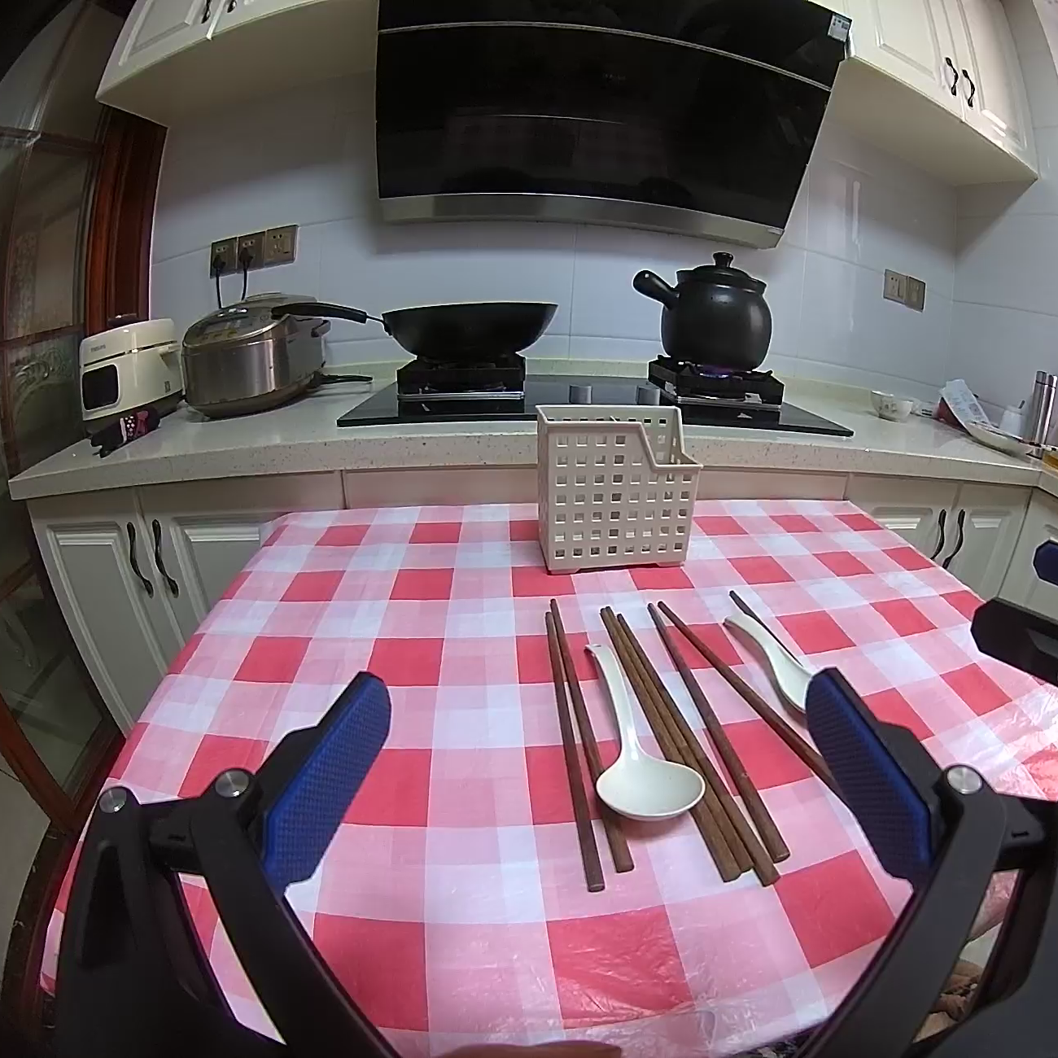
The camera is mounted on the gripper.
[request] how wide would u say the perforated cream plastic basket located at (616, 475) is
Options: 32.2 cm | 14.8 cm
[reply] 14.8 cm
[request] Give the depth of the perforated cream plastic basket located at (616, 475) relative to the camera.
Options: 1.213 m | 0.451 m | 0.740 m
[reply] 0.451 m
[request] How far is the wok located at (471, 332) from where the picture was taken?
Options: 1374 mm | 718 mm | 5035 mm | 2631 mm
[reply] 718 mm
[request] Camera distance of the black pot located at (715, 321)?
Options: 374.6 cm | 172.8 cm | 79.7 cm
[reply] 79.7 cm
